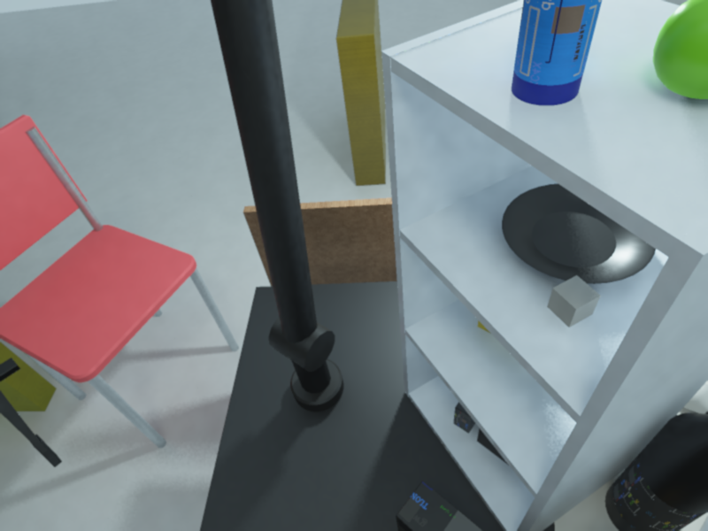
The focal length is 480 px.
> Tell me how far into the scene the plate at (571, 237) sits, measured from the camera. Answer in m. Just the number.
0.51
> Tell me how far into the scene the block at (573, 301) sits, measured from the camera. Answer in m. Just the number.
0.42
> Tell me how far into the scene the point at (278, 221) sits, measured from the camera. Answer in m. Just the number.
0.57
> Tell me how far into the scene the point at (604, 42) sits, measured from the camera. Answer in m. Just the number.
0.37
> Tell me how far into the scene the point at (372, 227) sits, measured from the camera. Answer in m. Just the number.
1.06
